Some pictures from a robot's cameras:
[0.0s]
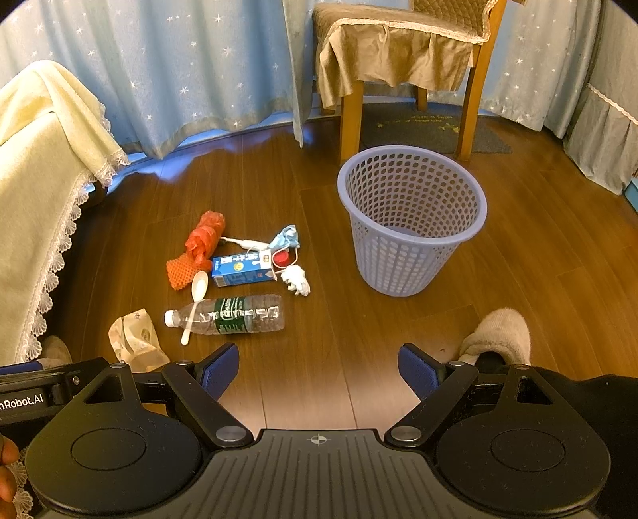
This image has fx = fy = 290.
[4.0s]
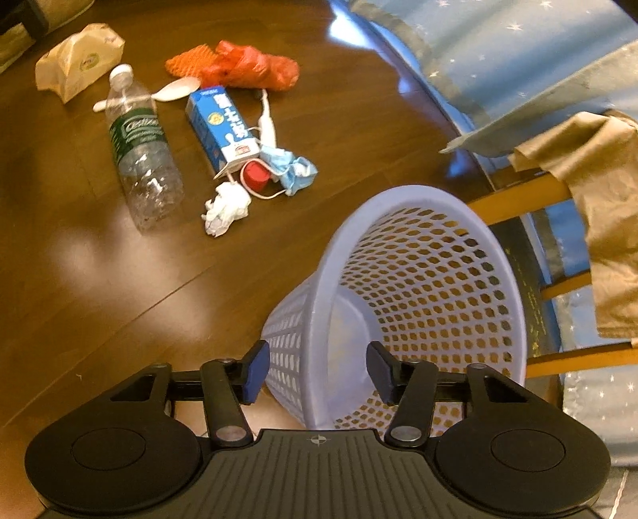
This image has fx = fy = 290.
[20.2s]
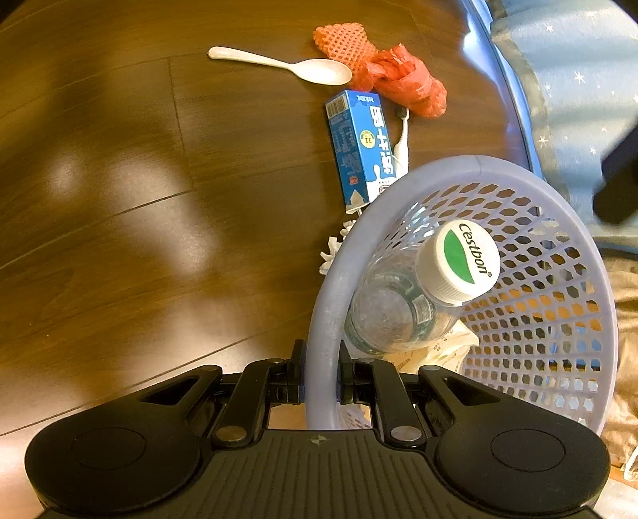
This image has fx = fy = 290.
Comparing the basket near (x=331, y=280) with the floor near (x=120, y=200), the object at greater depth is the floor.
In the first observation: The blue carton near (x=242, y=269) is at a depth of 0.580 m.
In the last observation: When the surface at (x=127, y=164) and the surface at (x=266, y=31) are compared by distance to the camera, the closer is the surface at (x=127, y=164).
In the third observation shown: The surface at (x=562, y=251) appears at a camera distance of 0.158 m.
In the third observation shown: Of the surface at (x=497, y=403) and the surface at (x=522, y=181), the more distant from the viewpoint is the surface at (x=522, y=181).
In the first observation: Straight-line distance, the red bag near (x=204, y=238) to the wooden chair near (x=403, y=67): 0.585 m.
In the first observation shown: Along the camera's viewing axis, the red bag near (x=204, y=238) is 0.597 m out.
